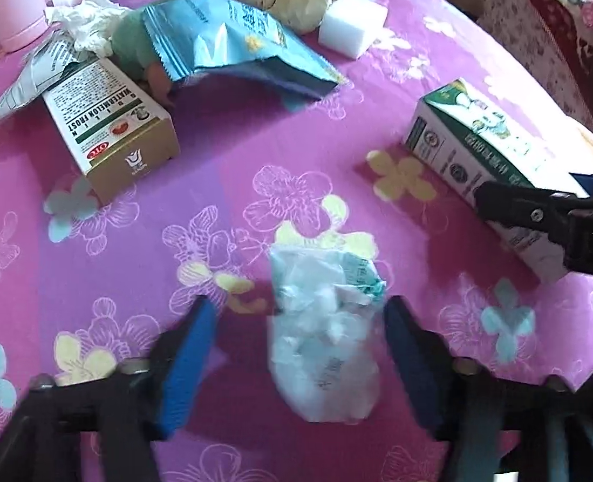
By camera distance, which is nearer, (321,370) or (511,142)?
(321,370)

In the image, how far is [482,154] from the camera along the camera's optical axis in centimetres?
13.9

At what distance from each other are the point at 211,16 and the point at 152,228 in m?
0.102

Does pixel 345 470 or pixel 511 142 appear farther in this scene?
pixel 511 142

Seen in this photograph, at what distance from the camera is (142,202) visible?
150 mm

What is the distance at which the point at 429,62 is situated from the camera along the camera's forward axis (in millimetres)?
229

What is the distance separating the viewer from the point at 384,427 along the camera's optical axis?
114mm

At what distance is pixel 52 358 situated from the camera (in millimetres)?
111

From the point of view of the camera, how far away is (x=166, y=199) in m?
0.151

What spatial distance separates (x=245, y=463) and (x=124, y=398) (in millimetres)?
65

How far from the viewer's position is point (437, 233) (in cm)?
15.5

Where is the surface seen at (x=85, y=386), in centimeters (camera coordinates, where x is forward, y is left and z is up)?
(7.0, 5.6, -4.0)

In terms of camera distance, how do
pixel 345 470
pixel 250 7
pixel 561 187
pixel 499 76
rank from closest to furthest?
1. pixel 345 470
2. pixel 561 187
3. pixel 250 7
4. pixel 499 76

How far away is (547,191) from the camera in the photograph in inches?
4.25

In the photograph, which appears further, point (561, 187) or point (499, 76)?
point (499, 76)

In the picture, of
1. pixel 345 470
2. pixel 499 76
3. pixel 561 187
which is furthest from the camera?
pixel 499 76

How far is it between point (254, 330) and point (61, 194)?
0.422ft

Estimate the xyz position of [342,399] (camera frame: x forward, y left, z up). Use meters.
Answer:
(0.107, -0.016, -0.056)

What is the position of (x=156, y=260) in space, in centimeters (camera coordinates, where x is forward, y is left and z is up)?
(13.7, 6.2, -0.9)

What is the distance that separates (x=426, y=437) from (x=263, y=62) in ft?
0.573

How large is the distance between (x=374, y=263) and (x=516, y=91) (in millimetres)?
237

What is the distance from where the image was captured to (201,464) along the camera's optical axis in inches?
4.02

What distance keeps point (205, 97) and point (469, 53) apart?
0.250 m
